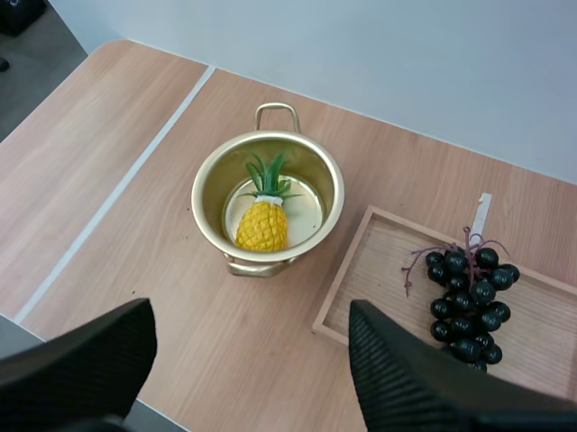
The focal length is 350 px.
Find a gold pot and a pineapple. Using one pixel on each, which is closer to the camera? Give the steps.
Gold pot: pixel (223, 179), depth ≈ 42.8 cm
Pineapple: pixel (263, 229), depth ≈ 37.2 cm
Compare the depths: 37.2 < 42.8
Answer: pineapple
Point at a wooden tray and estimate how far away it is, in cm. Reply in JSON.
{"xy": [537, 339], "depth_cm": 35.7}
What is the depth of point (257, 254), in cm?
34.2
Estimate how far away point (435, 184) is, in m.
0.45
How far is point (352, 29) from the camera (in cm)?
39.8
